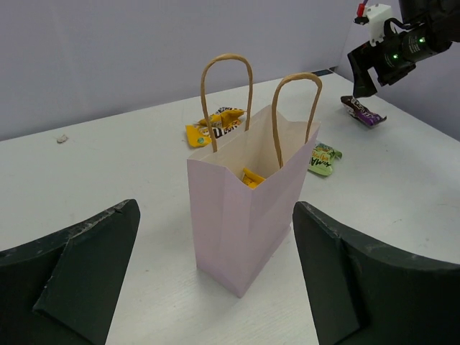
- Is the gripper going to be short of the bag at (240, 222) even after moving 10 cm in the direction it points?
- nope
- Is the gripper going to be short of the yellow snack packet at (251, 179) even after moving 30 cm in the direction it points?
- nope
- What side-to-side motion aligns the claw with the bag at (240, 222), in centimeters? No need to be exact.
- 2 cm to the right
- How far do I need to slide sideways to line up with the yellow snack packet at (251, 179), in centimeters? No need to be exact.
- 4 cm to the right
